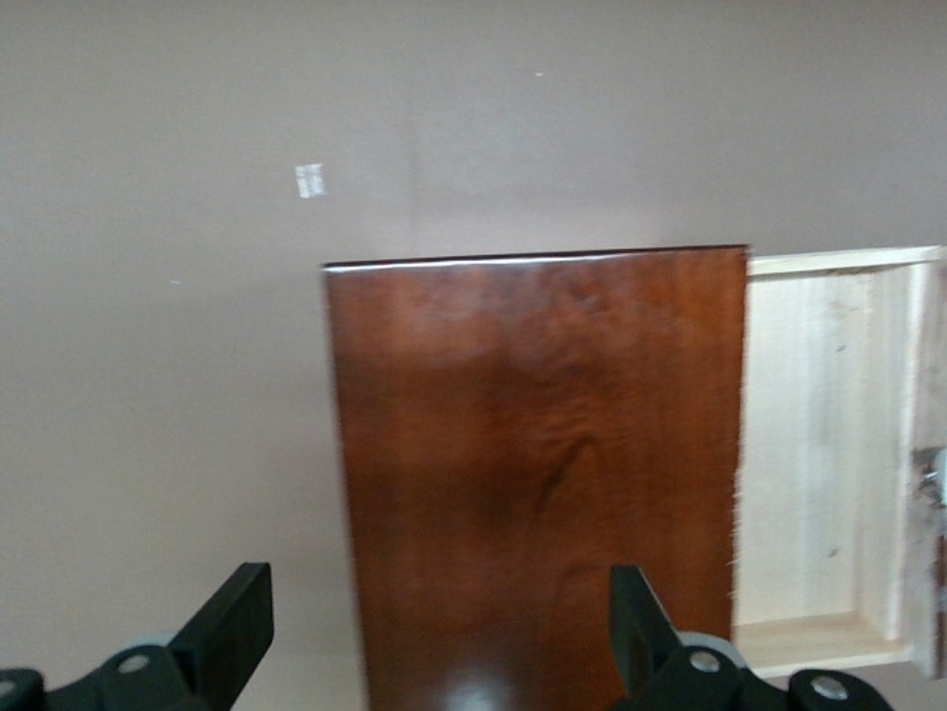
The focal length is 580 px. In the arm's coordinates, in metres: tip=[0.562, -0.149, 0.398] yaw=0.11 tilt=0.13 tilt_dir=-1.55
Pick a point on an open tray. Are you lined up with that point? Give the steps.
Open tray: pixel (820, 459)
Spot straight below the gripper: (465, 396)
Gap right in the image ~ 0.284 m
Gap up in the image ~ -0.084 m
Image right, in the arm's axes = (cos(yaw), sin(yaw)) = (cos(0.11), sin(0.11)) = (0.994, 0.110)
Image up, in the arm's axes = (-sin(yaw), cos(yaw)) = (-0.110, 0.994)
Move = gap right * image right + gap up * image up = 0.284 * (0.994, 0.110) + (-0.084) * (-0.110, 0.994) = (0.292, -0.052) m
Goal = tip + move = (0.562, -0.149) + (0.292, -0.052) = (0.854, -0.201) m
Length of the move = sqrt(0.292**2 + (-0.052)**2) = 0.297 m
Lined up (within 0.02 m)? 0.297 >= 0.02, so no
